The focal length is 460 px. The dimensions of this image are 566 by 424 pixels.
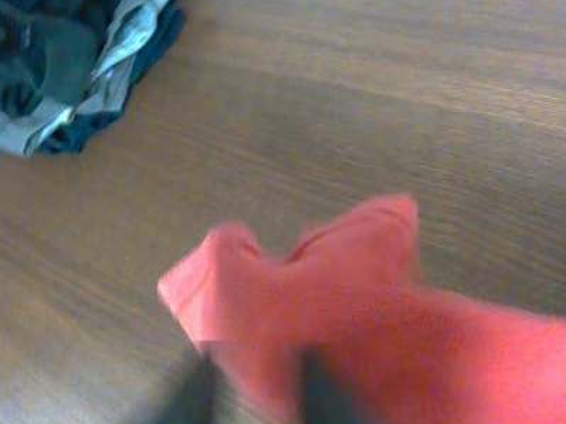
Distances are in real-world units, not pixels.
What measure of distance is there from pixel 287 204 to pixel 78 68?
22.3cm

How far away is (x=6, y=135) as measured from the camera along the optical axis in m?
0.42

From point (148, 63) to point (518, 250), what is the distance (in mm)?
381

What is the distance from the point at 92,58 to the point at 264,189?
19.9cm

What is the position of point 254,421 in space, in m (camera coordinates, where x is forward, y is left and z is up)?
(0.311, 0.020, -0.140)

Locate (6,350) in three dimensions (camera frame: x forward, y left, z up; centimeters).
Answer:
(39.9, 24.7, -12.4)

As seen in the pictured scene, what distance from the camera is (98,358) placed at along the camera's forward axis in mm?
367

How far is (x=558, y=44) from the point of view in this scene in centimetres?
34.7

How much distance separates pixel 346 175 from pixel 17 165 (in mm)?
370

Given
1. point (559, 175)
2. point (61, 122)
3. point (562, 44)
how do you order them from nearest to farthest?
point (559, 175), point (562, 44), point (61, 122)

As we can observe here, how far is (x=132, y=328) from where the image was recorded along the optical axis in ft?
1.21

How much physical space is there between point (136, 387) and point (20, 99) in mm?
287

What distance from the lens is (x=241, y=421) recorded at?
0.31 m

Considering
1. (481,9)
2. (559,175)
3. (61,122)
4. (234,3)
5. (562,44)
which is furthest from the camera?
(234,3)

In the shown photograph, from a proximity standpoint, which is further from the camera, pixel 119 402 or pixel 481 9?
pixel 481 9

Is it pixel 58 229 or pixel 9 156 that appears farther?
pixel 9 156

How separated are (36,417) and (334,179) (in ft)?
1.01

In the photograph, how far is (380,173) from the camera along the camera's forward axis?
13.88 inches

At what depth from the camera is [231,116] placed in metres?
0.42

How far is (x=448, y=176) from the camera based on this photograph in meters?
0.34

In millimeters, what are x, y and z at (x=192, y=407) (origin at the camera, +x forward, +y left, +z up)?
(68, 13, -29)

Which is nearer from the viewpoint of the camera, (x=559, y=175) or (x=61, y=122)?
(x=559, y=175)

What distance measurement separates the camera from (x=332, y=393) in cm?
7.1
